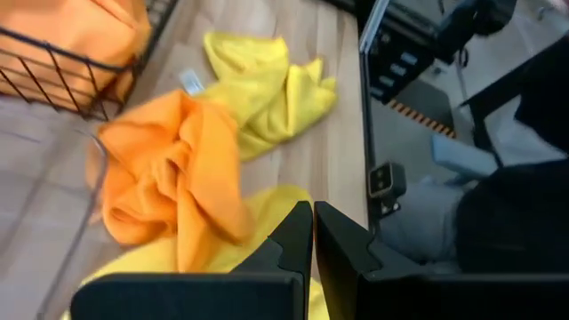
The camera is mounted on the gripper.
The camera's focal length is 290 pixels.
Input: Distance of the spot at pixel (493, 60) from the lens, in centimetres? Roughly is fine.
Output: Estimated at 258 cm.
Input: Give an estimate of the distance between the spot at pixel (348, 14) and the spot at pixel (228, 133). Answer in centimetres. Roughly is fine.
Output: Estimated: 51 cm.
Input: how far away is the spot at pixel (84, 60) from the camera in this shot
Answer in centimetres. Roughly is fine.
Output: Depth: 25 cm.
